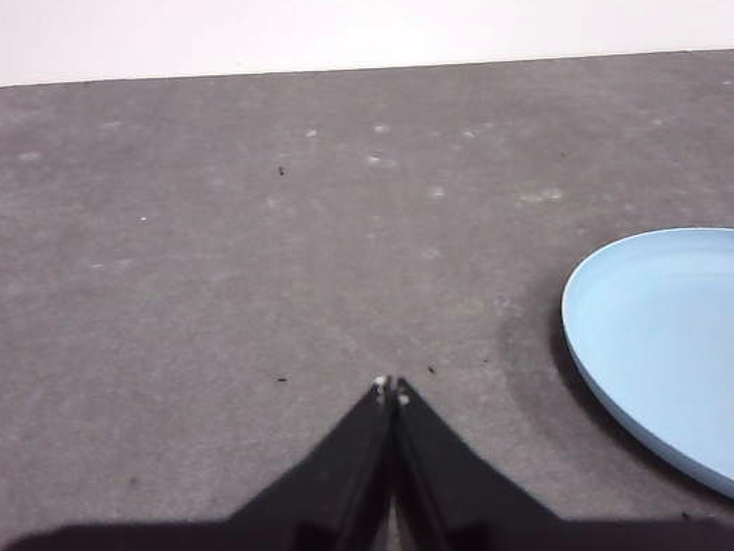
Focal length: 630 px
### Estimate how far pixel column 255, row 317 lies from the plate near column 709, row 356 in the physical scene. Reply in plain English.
Best guess: 237 millimeters.

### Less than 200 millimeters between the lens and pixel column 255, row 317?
No.

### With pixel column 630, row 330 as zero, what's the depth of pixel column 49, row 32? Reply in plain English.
by 366 millimeters

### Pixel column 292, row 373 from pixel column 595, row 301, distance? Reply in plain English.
It's about 165 millimeters.

